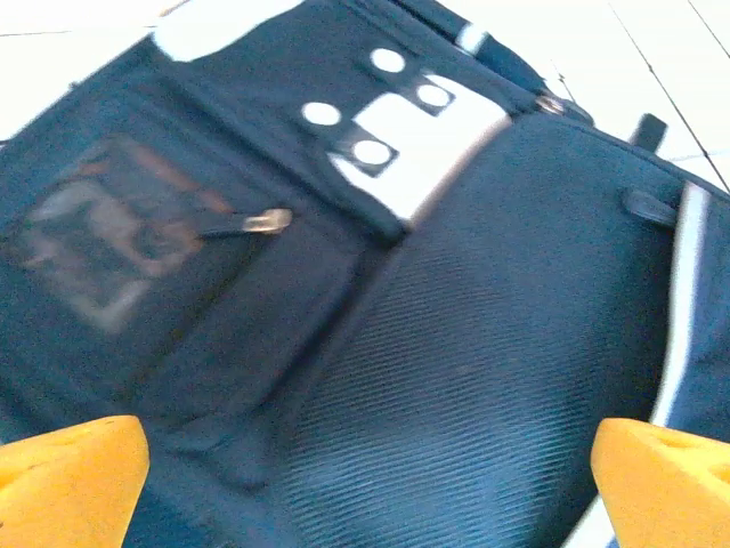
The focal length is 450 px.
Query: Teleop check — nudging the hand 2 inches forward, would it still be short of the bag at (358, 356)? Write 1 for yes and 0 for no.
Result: 1
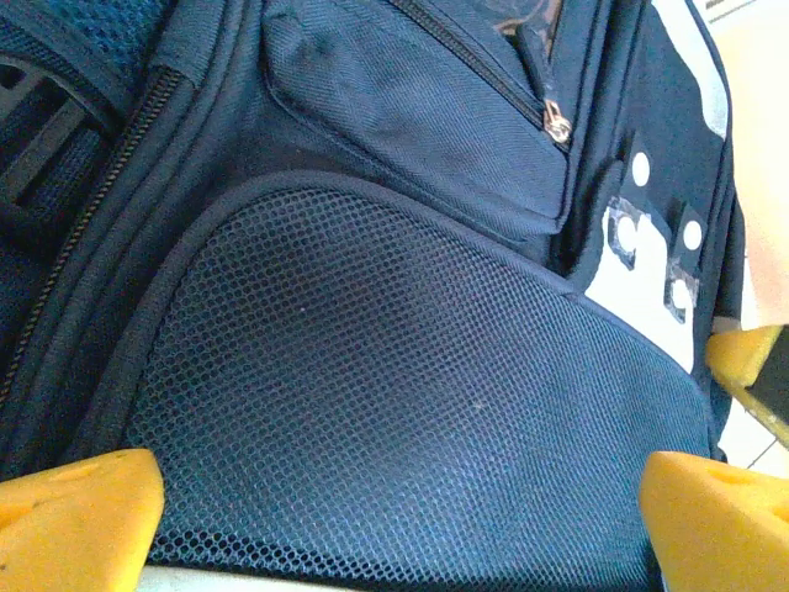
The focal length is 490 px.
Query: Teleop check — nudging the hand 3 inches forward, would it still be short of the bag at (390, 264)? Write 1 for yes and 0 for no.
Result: 0
